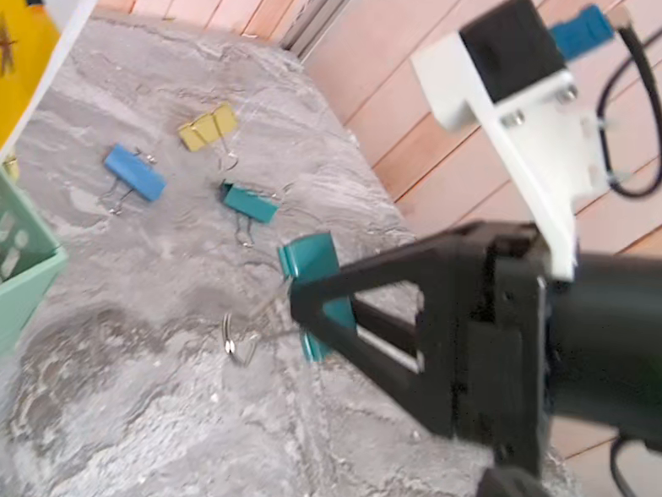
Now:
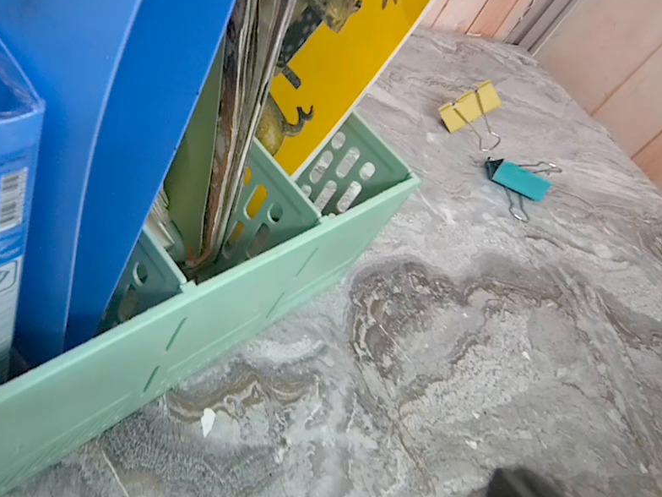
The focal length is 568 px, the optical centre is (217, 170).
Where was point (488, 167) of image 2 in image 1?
[221, 190]
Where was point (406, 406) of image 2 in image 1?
[60, 486]
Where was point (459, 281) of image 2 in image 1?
[160, 325]
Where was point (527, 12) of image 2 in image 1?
[299, 17]
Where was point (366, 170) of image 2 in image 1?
[20, 238]
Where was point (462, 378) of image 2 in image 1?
[135, 438]
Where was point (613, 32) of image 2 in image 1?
[367, 45]
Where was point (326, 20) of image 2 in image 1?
out of view
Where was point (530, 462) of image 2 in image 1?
out of view
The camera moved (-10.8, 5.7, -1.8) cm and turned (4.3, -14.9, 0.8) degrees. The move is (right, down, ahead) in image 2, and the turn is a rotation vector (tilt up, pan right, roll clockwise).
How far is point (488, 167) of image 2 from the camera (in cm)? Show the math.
Same point in image 1: (221, 190)
Lens distortion: small
Without the rotation = (221, 190) rotated by (-4.3, 14.9, -0.8) degrees = (374, 234)
Parallax in x = 374 - 488 = -114 px
Pixels from centre = 374 - 217 = 157 px
Depth = (focal length · move right - pixels from centre · move ahead) / parallax = (568 · (-10.8) - 157 · (-1.8)) / (-114) = (-6134.4 - (-282.6)) / (-114) = -5851.8 / (-114) = 51.3 cm
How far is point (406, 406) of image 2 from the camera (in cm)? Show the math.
Same point in image 1: (60, 486)
Lens distortion: small, but non-square pixels can throw off triangulation
Depth ≈ 31.4 cm
